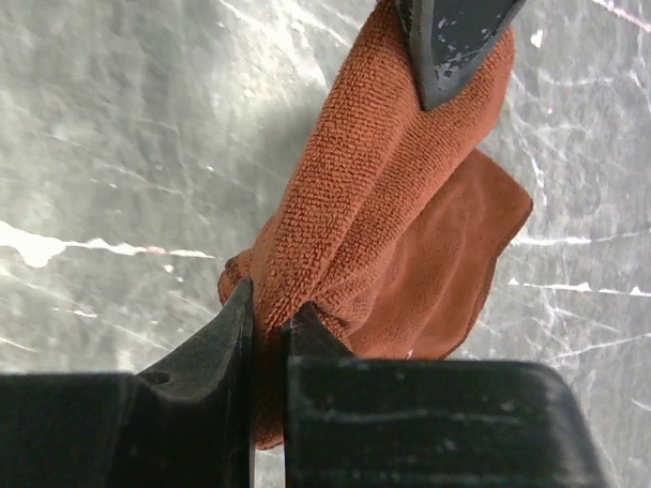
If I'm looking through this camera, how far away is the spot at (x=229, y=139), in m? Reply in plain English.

Its depth is about 0.253 meters.

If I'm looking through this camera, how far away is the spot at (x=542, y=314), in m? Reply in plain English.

Its depth is about 0.389 meters.

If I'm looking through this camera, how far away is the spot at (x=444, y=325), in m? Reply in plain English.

Its depth is about 0.321 meters.

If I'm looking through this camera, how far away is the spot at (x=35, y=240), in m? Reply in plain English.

Its depth is about 0.216 meters.

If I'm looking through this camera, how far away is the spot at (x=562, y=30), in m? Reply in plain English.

Its depth is about 0.353 meters.

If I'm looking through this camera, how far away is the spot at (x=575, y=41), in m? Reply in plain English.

Its depth is about 0.361 meters.

